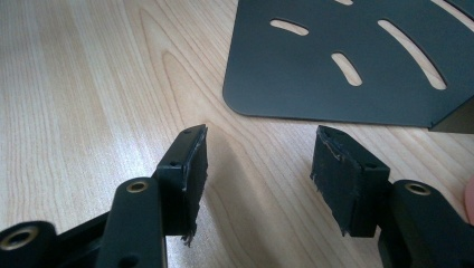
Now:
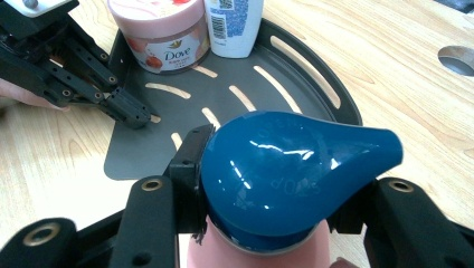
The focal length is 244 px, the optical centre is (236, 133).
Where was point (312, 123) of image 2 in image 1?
moved
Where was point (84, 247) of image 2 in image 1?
on the gripper
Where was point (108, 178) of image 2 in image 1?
[232, 111]
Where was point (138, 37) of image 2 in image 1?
out of view
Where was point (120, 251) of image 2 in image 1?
on the gripper
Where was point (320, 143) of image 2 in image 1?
moved
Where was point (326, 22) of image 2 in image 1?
out of view
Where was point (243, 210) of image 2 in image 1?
moved
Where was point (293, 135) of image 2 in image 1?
moved
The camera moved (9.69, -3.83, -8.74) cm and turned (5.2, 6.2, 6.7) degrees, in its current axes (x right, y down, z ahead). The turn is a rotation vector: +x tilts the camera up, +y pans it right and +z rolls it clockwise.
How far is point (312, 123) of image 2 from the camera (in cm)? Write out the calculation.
In image 1: it moved, so can't triangulate
Depth ~ 7.1 cm
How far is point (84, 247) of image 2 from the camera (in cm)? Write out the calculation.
In image 1: it moves with the camera, so can't triangulate
Depth ~ 6.2 cm
